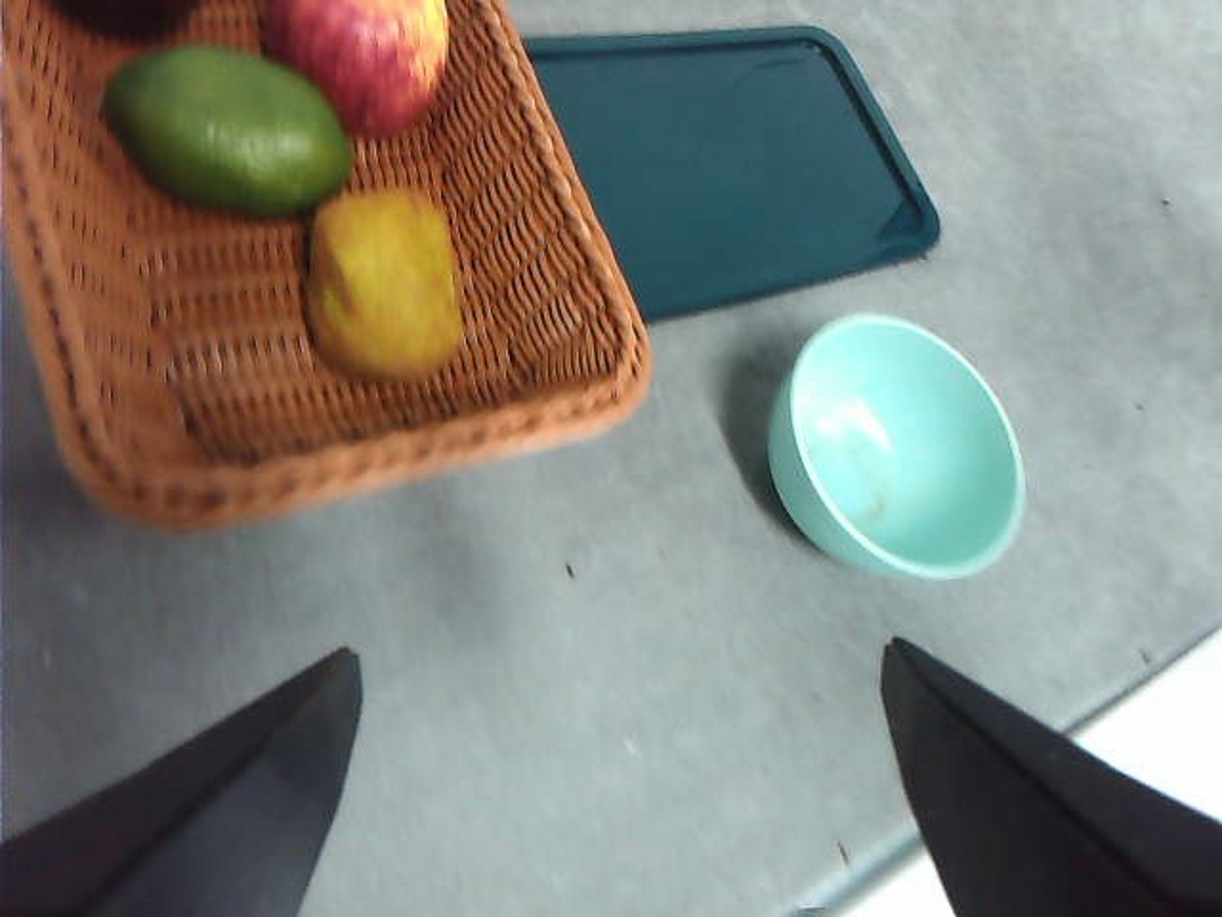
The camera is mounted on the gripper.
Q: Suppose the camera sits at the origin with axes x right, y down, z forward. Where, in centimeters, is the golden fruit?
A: (-8.4, -6.4, 30.7)
